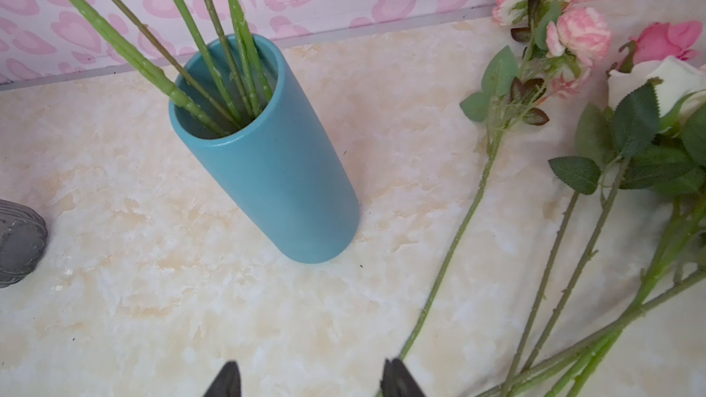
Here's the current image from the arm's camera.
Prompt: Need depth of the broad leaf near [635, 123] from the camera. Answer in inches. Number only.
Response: 11.1

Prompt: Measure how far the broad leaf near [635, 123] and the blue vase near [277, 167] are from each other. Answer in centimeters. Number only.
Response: 30.6

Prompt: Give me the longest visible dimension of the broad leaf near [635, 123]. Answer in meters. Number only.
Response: 0.047

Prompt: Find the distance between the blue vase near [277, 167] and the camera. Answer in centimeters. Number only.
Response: 19.4

